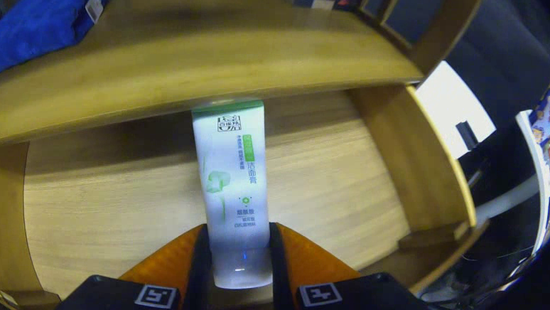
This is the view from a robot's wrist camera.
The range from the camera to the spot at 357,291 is 6.5 centimeters.
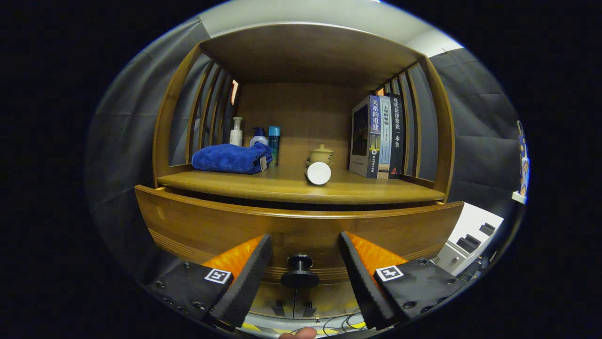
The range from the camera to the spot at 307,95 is 50.5 centimeters.
